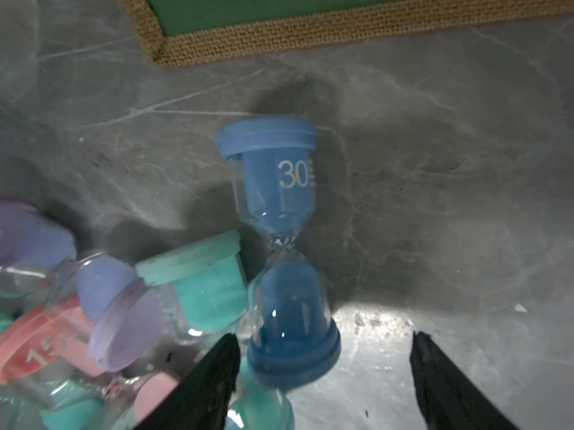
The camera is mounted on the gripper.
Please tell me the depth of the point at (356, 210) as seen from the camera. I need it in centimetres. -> About 12.6 centimetres.
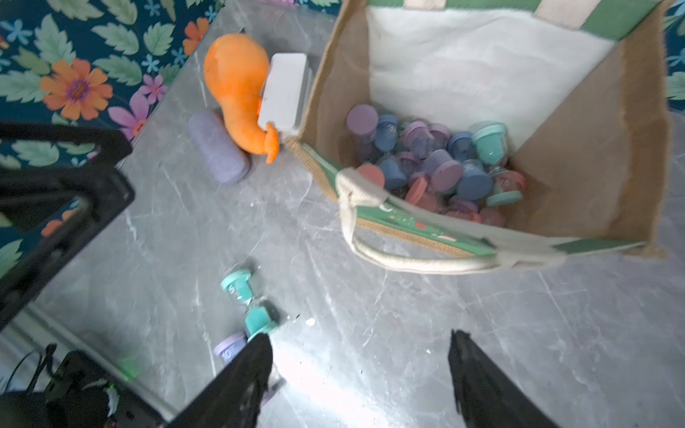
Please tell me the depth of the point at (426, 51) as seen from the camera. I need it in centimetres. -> About 26.1 centimetres.
